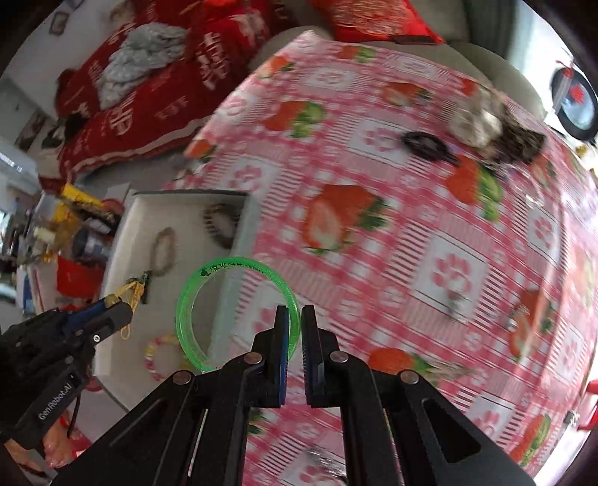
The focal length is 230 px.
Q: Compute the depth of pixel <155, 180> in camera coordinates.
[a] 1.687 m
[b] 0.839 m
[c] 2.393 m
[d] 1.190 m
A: [d]
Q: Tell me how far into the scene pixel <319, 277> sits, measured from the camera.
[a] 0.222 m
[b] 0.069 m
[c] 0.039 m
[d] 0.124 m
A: [a]
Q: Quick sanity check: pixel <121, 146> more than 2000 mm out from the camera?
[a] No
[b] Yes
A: [a]
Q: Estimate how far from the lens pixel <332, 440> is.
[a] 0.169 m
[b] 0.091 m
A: [a]
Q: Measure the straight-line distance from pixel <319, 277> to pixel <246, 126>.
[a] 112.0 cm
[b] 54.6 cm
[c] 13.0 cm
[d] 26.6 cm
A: [d]
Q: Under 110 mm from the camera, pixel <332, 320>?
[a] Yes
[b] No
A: [b]
